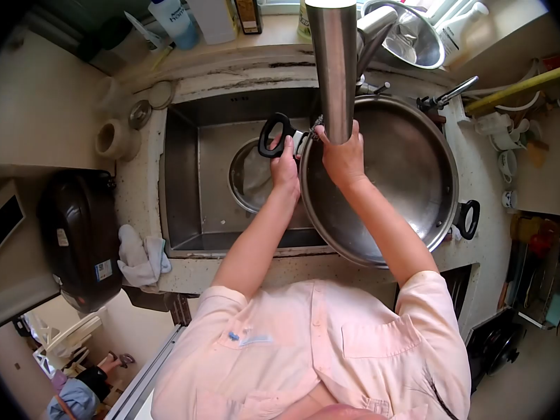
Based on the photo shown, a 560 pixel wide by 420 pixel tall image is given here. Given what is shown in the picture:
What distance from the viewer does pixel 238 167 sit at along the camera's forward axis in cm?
64.5

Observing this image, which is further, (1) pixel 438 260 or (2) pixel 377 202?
(1) pixel 438 260

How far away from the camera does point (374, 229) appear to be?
0.311 meters

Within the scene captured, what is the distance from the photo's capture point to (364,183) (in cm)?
32.3

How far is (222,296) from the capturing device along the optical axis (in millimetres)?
308

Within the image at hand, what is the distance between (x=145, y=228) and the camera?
48.9cm

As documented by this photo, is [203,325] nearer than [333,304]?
Yes

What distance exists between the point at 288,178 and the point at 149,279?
0.435 meters

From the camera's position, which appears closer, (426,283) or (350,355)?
(350,355)

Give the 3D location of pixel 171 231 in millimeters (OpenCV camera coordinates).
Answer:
(-289, 56, 519)

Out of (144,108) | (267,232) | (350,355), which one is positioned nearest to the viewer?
(350,355)

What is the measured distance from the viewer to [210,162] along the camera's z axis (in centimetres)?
69.4

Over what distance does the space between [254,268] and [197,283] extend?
0.245 meters

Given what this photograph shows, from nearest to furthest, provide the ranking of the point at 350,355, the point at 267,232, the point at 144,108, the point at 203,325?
the point at 350,355
the point at 203,325
the point at 267,232
the point at 144,108

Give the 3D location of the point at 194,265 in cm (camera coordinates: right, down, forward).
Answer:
(-21.8, 14.0, 50.0)

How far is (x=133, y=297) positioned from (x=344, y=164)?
2.840 feet

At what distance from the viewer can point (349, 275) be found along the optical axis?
1.610 feet

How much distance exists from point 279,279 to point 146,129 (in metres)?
0.530

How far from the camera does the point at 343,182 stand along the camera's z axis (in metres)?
0.330

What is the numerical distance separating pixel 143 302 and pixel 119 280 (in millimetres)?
295

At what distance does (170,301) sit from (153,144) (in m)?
0.559

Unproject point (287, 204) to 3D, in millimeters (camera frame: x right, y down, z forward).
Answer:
(13, -9, 372)

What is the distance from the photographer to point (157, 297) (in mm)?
645
